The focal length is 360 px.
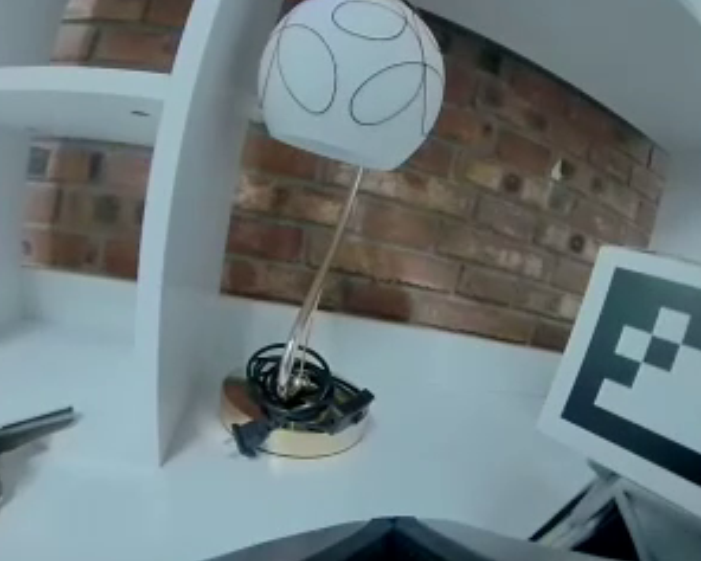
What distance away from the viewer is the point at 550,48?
409mm

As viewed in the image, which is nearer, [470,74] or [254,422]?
[254,422]

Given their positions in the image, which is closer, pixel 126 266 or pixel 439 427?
pixel 439 427

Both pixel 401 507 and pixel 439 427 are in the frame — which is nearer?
pixel 401 507

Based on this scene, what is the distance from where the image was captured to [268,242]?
50.7cm

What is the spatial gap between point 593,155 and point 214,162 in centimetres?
62.6

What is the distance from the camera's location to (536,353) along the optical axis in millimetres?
534

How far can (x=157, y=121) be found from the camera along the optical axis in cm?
25.7

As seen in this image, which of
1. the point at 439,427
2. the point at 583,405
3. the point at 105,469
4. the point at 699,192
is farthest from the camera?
the point at 699,192

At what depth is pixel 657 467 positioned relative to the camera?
66 millimetres

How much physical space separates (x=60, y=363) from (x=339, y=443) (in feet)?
0.98

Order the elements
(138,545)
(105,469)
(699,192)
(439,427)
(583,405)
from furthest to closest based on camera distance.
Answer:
(699,192), (439,427), (105,469), (138,545), (583,405)

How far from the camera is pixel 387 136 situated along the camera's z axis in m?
0.22

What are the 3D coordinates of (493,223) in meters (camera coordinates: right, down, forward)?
(0.230, -0.097, 0.558)

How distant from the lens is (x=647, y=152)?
0.58 metres

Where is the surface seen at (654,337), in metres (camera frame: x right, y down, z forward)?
(0.083, 0.013, 0.077)

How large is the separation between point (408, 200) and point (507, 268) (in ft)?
0.69

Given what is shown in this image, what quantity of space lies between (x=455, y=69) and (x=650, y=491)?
0.58 metres

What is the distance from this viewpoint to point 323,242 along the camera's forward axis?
0.52 m

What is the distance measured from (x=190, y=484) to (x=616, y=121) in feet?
2.73

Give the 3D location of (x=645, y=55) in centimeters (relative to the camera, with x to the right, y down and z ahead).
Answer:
(34.4, -29.2, 32.7)

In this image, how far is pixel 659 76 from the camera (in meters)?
0.35

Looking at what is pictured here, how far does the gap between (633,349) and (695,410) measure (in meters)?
0.02
